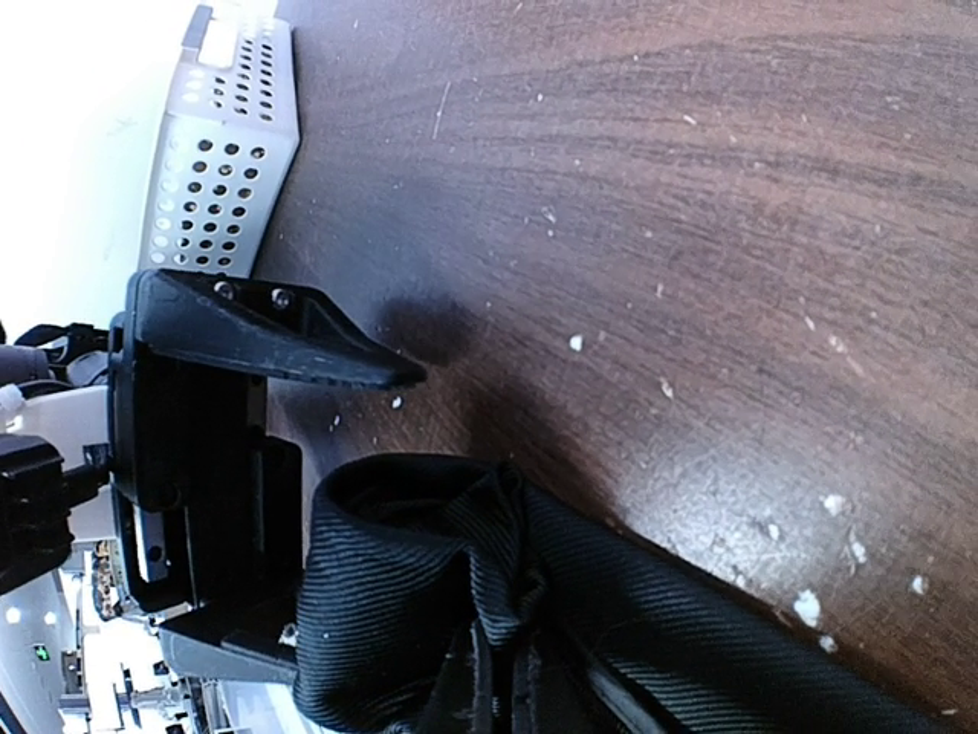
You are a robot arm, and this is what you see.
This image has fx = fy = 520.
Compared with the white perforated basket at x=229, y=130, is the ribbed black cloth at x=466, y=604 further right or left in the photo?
right

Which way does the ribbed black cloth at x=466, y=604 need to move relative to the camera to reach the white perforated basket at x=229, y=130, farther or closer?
farther

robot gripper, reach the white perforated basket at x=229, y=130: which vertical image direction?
up

